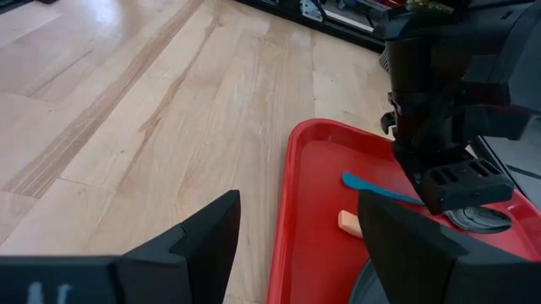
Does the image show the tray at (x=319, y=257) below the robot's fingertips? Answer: Yes
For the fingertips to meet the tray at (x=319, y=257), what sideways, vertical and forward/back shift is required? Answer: Right: 3.2 centimetres / down: 11.1 centimetres / forward: 9.3 centimetres
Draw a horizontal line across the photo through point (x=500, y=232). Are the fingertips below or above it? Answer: Above
